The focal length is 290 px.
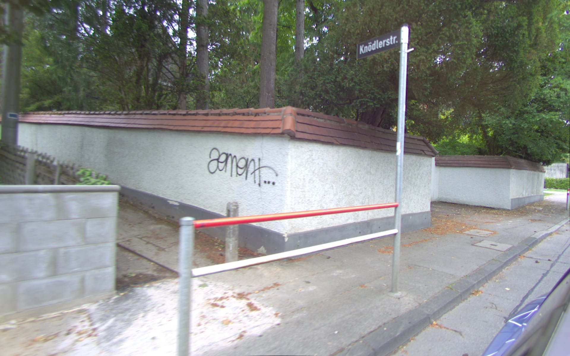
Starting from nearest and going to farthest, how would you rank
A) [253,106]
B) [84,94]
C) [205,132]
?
[253,106]
[205,132]
[84,94]

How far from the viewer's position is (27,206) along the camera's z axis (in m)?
2.60

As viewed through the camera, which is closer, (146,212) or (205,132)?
(205,132)

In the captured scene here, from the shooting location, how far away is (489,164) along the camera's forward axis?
1339cm

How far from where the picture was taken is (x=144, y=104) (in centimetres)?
755

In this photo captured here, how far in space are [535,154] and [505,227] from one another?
35.1 ft

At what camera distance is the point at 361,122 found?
7016mm

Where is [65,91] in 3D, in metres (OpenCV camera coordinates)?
(-7.97, -2.96, 10.91)

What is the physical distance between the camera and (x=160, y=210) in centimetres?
643

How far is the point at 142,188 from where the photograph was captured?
22.6 ft

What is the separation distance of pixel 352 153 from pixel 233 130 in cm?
219

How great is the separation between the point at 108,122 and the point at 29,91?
819cm

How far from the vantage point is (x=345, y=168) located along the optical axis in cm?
527

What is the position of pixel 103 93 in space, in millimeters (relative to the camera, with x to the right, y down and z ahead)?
(-4442, -1946, 7352)

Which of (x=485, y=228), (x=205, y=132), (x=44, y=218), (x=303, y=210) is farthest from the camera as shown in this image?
(x=485, y=228)

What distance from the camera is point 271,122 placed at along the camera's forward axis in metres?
4.52

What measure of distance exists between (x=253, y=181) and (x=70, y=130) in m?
8.18

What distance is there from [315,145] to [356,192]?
141cm

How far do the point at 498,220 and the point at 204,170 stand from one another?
922 centimetres

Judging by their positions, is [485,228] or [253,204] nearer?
[253,204]

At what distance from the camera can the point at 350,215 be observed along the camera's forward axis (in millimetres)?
5437

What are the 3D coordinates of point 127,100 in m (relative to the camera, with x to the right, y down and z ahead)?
(-4.10, -1.91, 7.87)

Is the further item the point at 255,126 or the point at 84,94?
the point at 84,94
